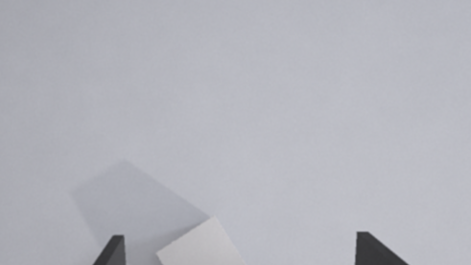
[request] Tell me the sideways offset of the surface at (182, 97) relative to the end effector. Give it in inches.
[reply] Probably 1.1 in left.
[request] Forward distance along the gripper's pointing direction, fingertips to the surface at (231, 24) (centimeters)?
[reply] 20.2 cm from the fingertips.
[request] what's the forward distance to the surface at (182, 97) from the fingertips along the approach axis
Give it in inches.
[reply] Something like 7.1 in.
